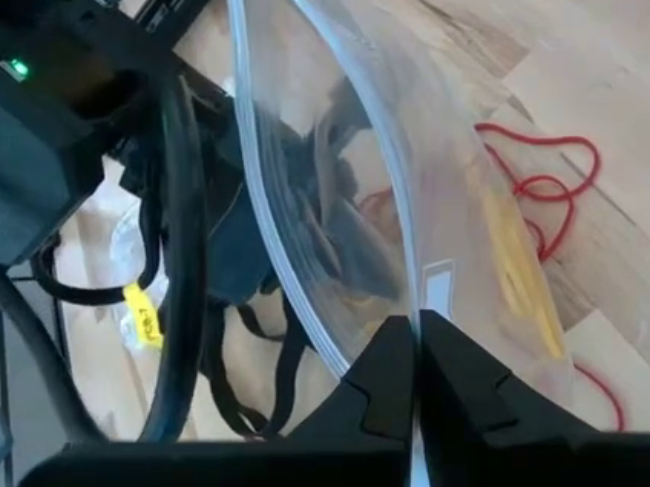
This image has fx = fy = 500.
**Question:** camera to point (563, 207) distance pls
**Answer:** Around 23.9 cm.

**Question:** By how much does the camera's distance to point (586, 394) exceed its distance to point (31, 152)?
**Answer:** Around 6.4 cm.

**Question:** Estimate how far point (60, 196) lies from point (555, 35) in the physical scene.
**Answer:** Around 25.4 cm.

